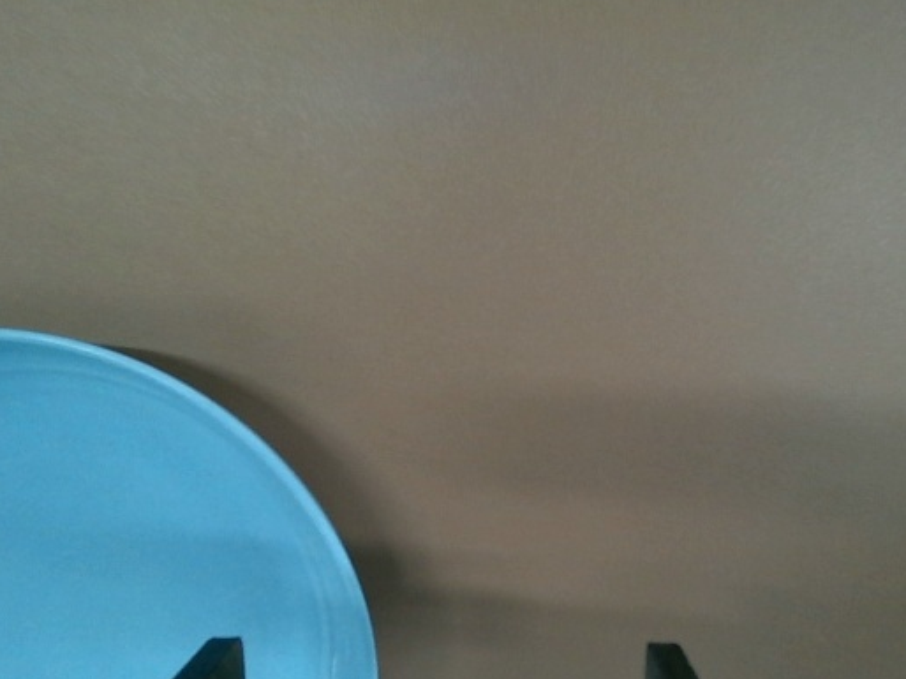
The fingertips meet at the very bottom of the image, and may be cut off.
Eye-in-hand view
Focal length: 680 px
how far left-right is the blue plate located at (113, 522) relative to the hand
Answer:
left 4.2 in
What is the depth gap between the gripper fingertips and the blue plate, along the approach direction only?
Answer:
1.9 in
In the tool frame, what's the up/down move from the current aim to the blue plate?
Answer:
up 0.8 in
